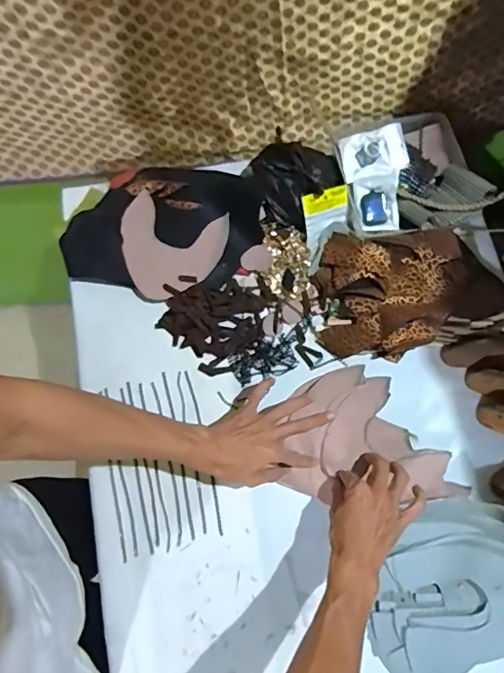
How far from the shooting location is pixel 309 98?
795 millimetres

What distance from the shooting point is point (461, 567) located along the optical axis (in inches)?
22.87

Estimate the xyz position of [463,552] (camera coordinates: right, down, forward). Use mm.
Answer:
(268, 274, 586)

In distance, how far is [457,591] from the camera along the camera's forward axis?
576 millimetres

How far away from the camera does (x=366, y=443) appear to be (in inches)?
26.40

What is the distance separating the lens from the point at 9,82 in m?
0.70

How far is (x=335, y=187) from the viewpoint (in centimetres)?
70.5

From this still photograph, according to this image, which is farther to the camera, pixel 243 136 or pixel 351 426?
pixel 243 136

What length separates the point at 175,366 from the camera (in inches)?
27.98

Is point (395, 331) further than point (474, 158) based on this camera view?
No

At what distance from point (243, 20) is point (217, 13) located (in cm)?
3.7

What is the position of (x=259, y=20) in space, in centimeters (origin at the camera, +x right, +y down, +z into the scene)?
(1.0, -43.9, 64.4)

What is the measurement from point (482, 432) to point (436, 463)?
9.2cm

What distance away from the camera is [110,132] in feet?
2.70

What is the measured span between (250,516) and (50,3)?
723mm

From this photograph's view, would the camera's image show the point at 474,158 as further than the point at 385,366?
Yes

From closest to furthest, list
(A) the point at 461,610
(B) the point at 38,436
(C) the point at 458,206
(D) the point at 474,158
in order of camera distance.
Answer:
(B) the point at 38,436, (A) the point at 461,610, (C) the point at 458,206, (D) the point at 474,158

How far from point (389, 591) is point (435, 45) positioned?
31.32 inches

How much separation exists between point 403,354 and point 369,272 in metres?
0.14

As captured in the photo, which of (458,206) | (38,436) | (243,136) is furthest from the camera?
(243,136)

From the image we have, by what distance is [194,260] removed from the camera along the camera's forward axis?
735mm

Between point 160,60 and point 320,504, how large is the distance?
2.259 feet

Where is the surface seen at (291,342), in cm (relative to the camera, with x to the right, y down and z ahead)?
(6.2, 0.9, 72.4)
